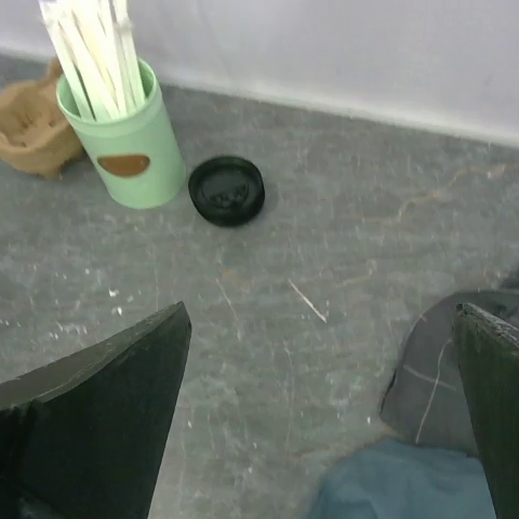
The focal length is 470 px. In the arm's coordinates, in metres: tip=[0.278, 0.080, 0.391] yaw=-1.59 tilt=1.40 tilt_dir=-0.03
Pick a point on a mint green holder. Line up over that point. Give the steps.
Mint green holder: at (130, 143)
Where the gripper would land: (304, 457)
Error right in the picture ≈ -0.199 m
Error up in the picture ≈ 0.305 m
Picture right, in the arm's axes = (cos(yaw), sin(yaw)) = (cos(-1.59), sin(-1.59)) = (-0.019, -1.000)
Picture up, in the arm's axes = (-sin(yaw), cos(yaw)) = (1.000, -0.019)
Move = error right * picture right + error up * picture up = -0.199 * (-0.019, -1.000) + 0.305 * (1.000, -0.019) = (0.309, 0.193) m
Target = tip + move = (0.278, 0.080) + (0.309, 0.193) = (0.587, 0.273) m
Distance to move = sqrt(0.309^2 + 0.193^2) = 0.364 m
Lined up to begin with (within 0.02 m)? 0.364 >= 0.02, so no
